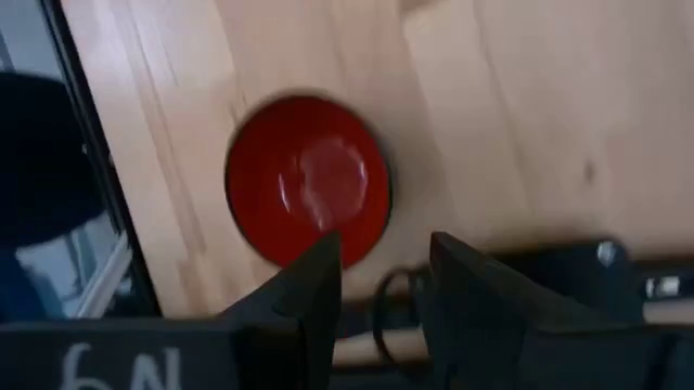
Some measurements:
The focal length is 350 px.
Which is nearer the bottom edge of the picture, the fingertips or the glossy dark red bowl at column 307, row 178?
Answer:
The fingertips
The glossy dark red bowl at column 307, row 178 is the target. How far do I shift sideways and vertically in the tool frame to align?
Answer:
Left by 4 cm, down by 2 cm
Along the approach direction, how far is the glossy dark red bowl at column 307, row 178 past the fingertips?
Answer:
14 cm
